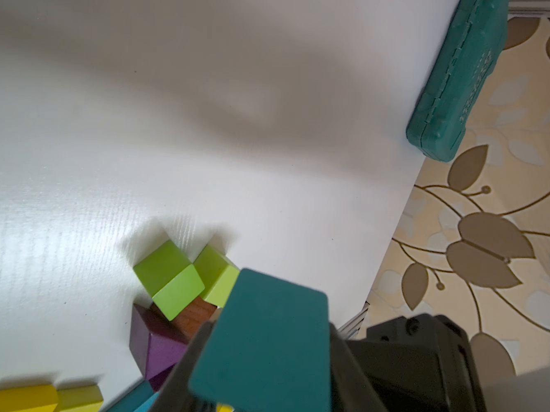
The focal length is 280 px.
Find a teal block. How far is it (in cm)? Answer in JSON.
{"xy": [237, 367], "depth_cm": 6.7}
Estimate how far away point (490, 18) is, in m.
0.406
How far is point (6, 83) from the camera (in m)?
0.111
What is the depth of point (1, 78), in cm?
11.0
